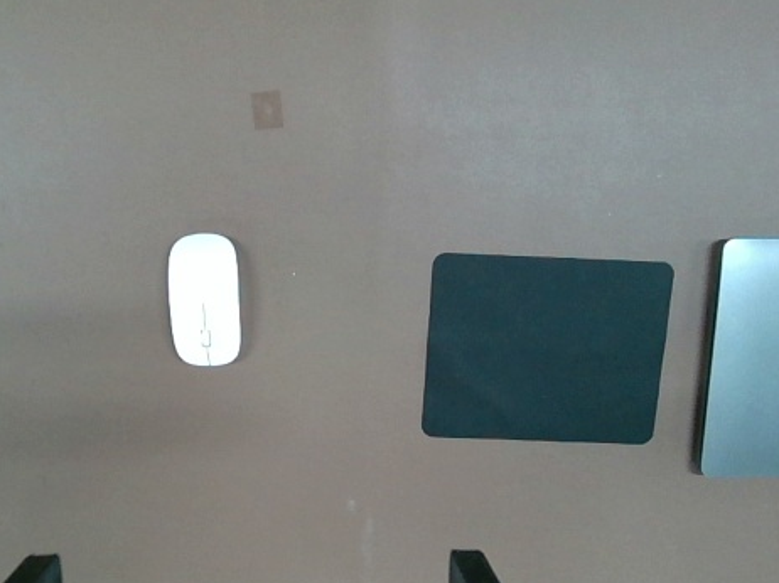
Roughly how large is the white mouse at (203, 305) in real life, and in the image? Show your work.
True span: about 11.2 cm
Edges: (201, 233), (206, 364)
Span in pixels = sqrt((206 - 201)^2 + (364 - 233)^2) = 131 px
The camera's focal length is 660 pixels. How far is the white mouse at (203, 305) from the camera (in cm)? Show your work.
Distance from the camera = focal length * true span / span in pixels = 660 * 11.2 / 131 = 56.4 cm
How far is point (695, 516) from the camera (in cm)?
59.7
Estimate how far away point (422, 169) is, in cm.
54.0
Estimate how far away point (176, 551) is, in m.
0.60
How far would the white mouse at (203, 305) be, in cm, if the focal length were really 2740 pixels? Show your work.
Distance from the camera = focal length * true span / span in pixels = 2740 * 11.2 / 131 = 234.3 cm
